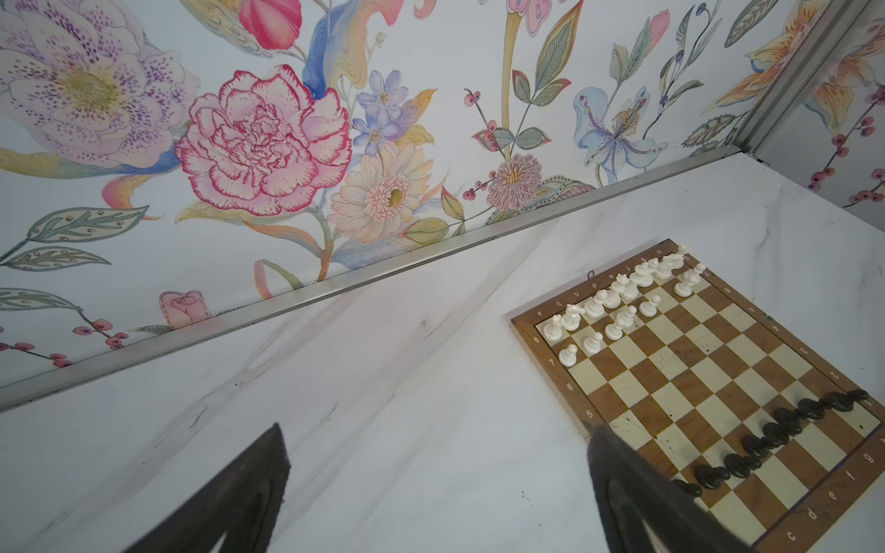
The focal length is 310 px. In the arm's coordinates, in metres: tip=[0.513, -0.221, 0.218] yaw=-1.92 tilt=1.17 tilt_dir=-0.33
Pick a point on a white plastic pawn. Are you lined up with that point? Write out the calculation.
White plastic pawn: pixel (594, 340)
Going straight down, the gripper lands at: (446, 514)
Error right in the image ≈ 0.146 m
Error up in the image ≈ 0.121 m
Image right, in the arm's axes = (cos(yaw), sin(yaw)) = (cos(-1.92), sin(-1.92)) = (-0.342, -0.940)
Image up, in the arm's axes = (-sin(yaw), cos(yaw)) = (0.940, -0.342)
Move = error right × image right + error up × image up = 0.146 × (-0.342, -0.940) + 0.121 × (0.940, -0.342) = (0.064, -0.179) m
New position = tip + move = (0.513, -0.221) + (0.064, -0.179) = (0.577, -0.400) m
Distance to move = √(0.064² + (-0.179)²) = 0.190 m
Lined up (within 0.02 m)? 0.190 ≥ 0.02, so no
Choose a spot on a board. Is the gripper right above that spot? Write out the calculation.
Board: pixel (687, 386)
Going straight down, the gripper lands at: (446, 514)
Error right in the image ≈ 0.223 m
Error up in the image ≈ 0.083 m
Image right, in the arm's axes = (cos(yaw), sin(yaw)) = (cos(-1.92), sin(-1.92)) = (-0.342, -0.940)
Image up, in the arm's axes = (-sin(yaw), cos(yaw)) = (0.940, -0.342)
Move = error right × image right + error up × image up = 0.223 × (-0.342, -0.940) + 0.083 × (0.940, -0.342) = (0.002, -0.238) m
New position = tip + move = (0.513, -0.221) + (0.002, -0.238) = (0.515, -0.459) m
Distance to move = √(0.002² + (-0.238)²) = 0.238 m
Lined up (within 0.02 m)? 0.238 ≥ 0.02, so no
